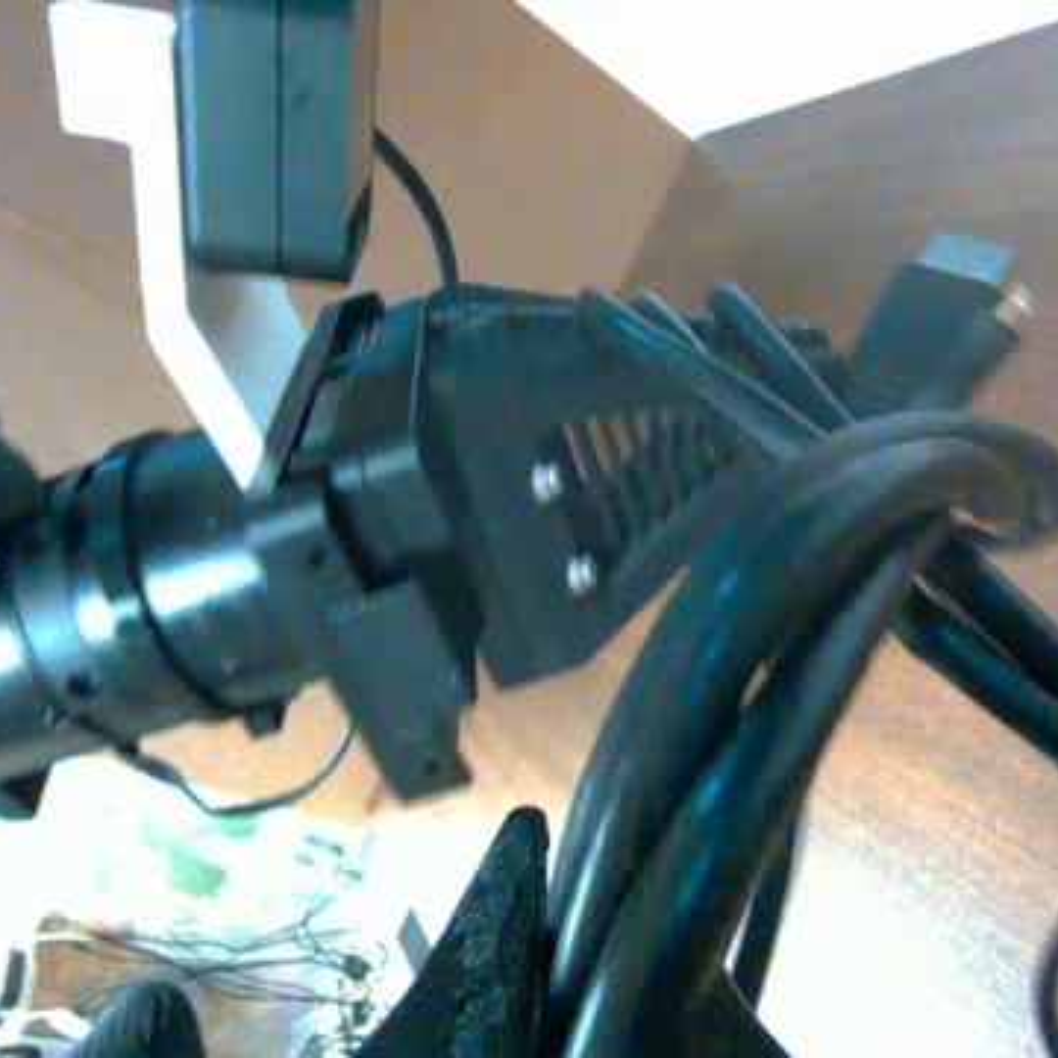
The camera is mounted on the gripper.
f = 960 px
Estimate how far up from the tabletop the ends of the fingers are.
34.6 centimeters.
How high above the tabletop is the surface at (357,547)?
36.2 centimeters.
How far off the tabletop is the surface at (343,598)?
36.1 centimeters.
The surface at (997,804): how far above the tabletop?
0.0 centimeters.
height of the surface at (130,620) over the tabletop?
38.3 centimeters.
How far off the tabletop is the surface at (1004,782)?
0.0 centimeters.
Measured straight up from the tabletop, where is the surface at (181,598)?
37.8 centimeters.
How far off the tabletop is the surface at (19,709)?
39.2 centimeters.
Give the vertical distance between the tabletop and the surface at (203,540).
37.9 centimeters.
